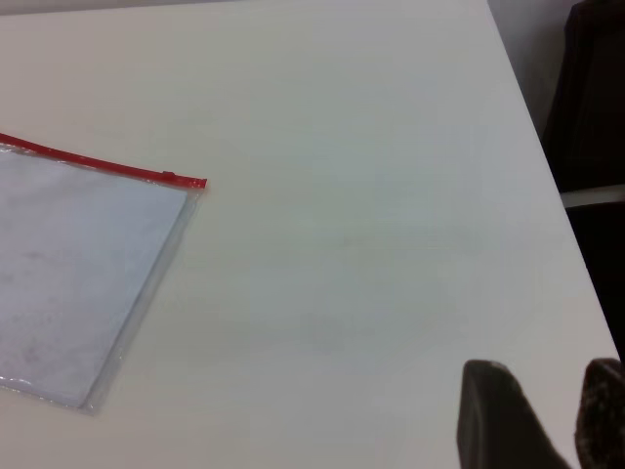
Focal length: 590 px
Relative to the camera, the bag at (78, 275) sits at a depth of 53.2 cm.
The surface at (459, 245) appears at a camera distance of 54.7 cm.
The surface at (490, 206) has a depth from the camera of 56.9 cm.
